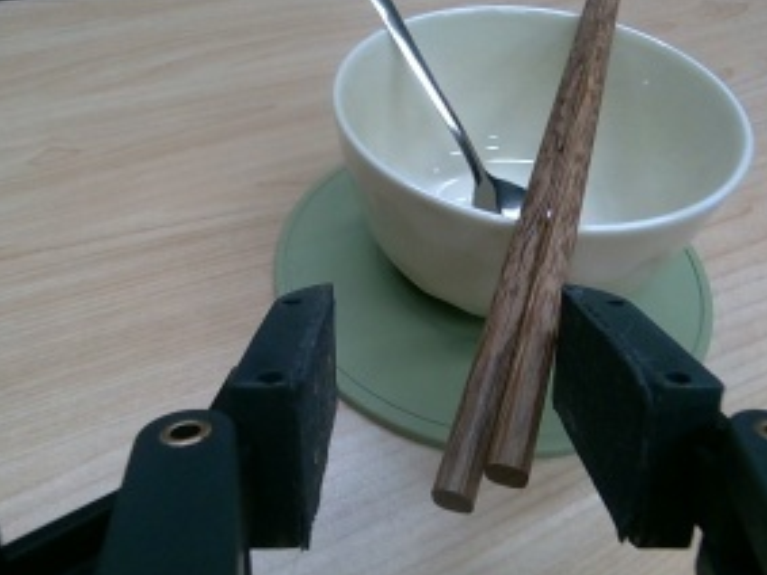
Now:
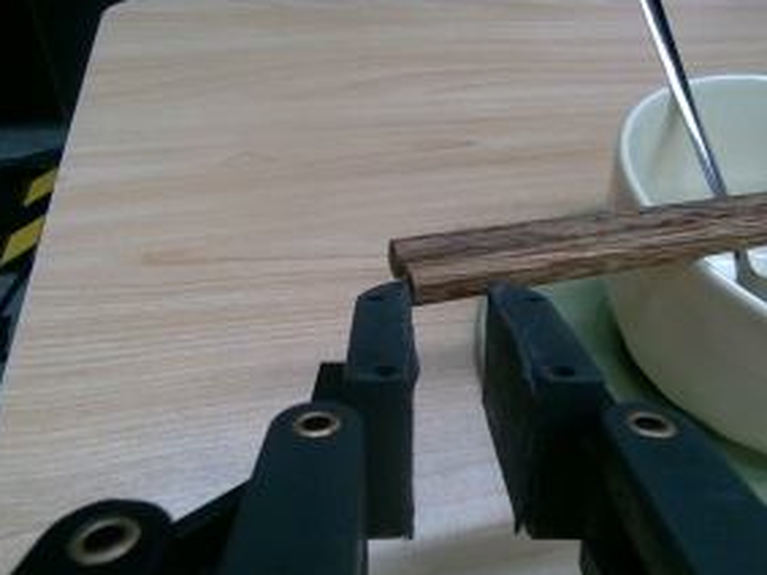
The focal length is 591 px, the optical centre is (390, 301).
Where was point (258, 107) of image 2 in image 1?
[61, 104]
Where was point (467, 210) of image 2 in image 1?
[268, 168]
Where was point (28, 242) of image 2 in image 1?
out of view
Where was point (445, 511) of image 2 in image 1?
hidden
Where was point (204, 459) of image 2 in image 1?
[29, 425]
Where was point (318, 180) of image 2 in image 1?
[124, 163]
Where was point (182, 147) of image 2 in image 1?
out of view
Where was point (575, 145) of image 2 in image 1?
hidden
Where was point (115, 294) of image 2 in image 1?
out of view
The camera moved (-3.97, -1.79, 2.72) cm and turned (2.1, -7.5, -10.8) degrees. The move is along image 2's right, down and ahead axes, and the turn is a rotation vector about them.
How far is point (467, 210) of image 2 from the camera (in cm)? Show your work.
In image 1: (268, 168)
Lens distortion: small
Corrected for the turn = (268, 168) rotated by (-2.1, 7.5, 10.8) degrees = (371, 180)
Shift in x = 371 − 467 = -96 px
Pixels from centre = 371 − 390 = -19 px
Depth = (focal length × move right − pixels from centre × move ahead) ÷ shift = (591 × (-3.97) − (-19) × 2.72) ÷ (-96) = (-2346.27 − (-51.68)) ÷ (-96) = -2294.59 ÷ (-96) = 23.9 cm
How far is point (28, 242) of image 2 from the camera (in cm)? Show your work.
In image 1: out of view, so can't triangulate
Depth by eye ≈ 110.2 cm
